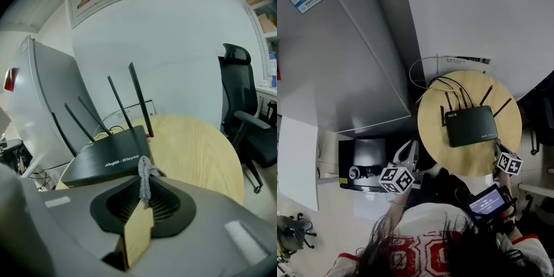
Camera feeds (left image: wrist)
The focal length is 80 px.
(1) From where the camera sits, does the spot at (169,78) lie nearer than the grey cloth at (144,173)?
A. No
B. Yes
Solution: A. No
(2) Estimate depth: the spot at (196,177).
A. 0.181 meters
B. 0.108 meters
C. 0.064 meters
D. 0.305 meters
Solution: B. 0.108 meters
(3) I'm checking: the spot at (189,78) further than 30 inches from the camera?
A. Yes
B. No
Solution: B. No
